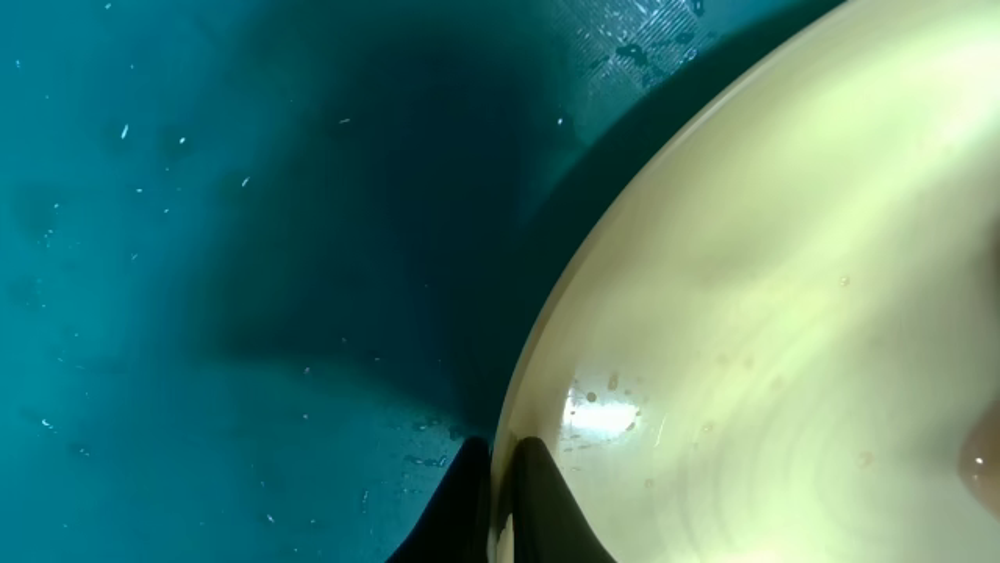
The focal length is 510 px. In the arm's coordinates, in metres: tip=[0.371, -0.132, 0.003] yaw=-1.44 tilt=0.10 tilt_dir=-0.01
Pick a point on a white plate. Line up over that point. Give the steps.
White plate: at (755, 385)
Going straight down, the gripper lands at: (497, 441)
Error right in the picture ~ 0.048 m
Error up in the picture ~ 0.014 m
Picture right, in the arm's axes = (cos(yaw), sin(yaw)) = (cos(-1.44), sin(-1.44)) = (0.130, -0.991)
Picture up, in the arm's axes = (-sin(yaw), cos(yaw)) = (0.991, 0.130)
Move = error right * picture right + error up * picture up = 0.048 * (0.130, -0.991) + 0.014 * (0.991, 0.130) = (0.020, -0.046) m
Goal = tip + move = (0.371, -0.132) + (0.020, -0.046) = (0.391, -0.178) m
Distance to move = sqrt(0.020**2 + (-0.046)**2) = 0.050 m
Lined up before moving (within 0.02 m)? 0.050 >= 0.02, so no
